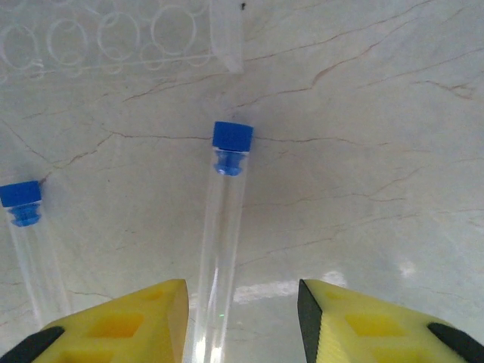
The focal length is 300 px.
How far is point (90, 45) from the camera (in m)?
0.13
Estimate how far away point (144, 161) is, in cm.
13.5
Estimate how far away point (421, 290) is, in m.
0.12
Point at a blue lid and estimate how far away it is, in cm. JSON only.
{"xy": [232, 136], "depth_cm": 11.4}
